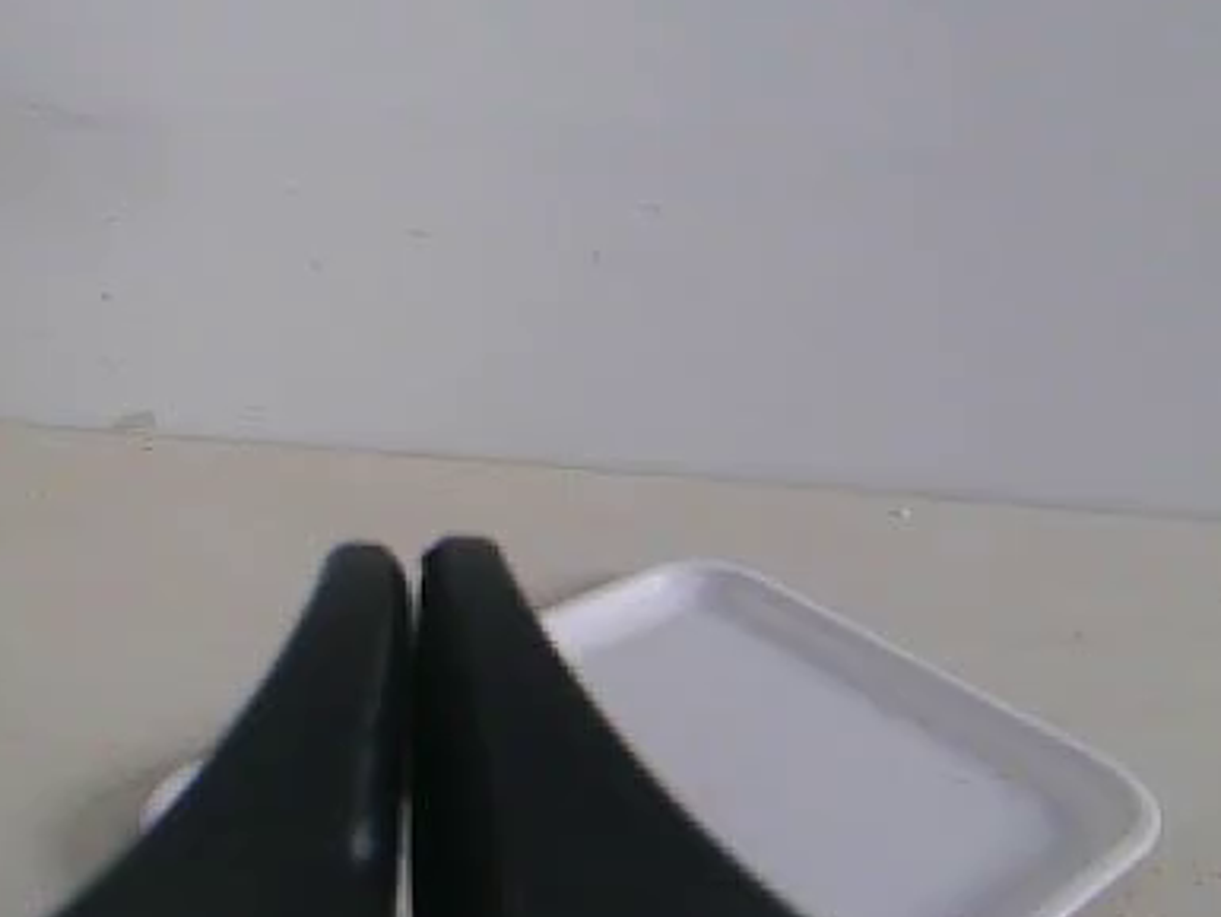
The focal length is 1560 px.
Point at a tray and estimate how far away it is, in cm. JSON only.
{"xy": [921, 817], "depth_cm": 48.5}
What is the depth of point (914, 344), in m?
0.669
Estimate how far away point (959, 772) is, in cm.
50.6
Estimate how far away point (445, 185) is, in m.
0.674
